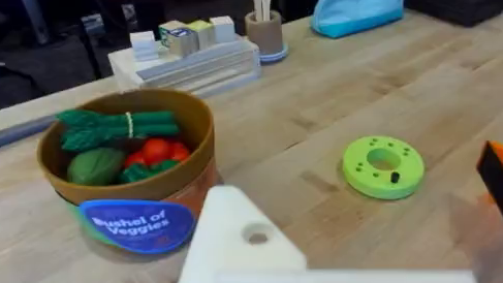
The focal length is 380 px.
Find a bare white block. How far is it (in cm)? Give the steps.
Pixel: (222, 23)
Endpoints: (221, 17), (226, 41)
Size in pixels = sqrt((226 - 221)^2 + (41 - 17)^2) = 25 px
Physical size ≈ 3.5 cm
Depth = focal length * physical size / size in pixels = 380 * 3.5 / 25 = 53.2 cm
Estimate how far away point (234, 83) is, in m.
0.565
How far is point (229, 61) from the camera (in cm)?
55.9
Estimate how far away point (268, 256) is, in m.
0.098
